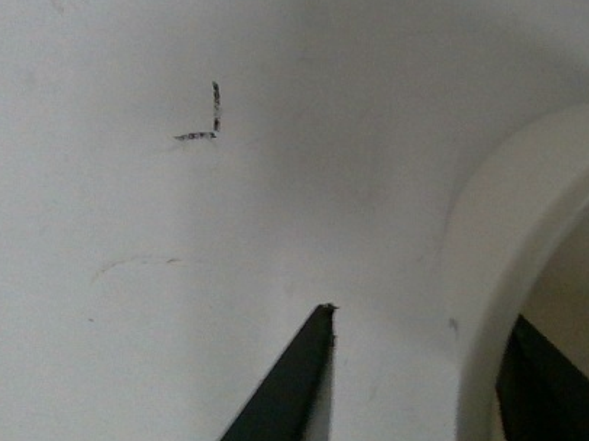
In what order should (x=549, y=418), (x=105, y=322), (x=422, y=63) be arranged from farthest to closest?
1. (x=105, y=322)
2. (x=422, y=63)
3. (x=549, y=418)

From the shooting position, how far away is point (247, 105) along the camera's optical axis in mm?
153

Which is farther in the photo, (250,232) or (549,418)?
(250,232)

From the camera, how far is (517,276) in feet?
0.273

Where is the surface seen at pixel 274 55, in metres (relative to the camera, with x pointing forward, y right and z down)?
(0.150, -0.005, -0.043)

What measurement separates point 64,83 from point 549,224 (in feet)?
0.430

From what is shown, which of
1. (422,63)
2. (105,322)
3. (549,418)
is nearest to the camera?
(549,418)

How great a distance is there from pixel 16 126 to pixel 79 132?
17 millimetres

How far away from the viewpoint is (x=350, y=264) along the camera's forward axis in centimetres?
15.6

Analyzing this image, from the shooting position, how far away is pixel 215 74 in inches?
6.02

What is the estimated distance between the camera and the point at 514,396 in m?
0.086

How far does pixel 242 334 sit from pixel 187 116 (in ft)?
0.201

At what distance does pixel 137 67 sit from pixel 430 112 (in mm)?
78

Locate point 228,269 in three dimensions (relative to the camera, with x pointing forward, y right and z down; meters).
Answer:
(0.162, -0.018, 0.013)

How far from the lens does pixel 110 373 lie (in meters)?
0.172

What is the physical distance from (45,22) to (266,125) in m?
0.065

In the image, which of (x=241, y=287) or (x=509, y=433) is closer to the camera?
(x=509, y=433)

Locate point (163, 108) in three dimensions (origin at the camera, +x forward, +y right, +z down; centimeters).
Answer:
(15.7, -3.5, -3.0)

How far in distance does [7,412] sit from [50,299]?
38 mm

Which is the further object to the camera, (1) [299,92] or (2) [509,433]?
(1) [299,92]

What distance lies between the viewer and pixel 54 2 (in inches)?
6.12

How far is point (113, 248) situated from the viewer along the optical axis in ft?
0.543

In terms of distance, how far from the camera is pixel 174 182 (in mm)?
160
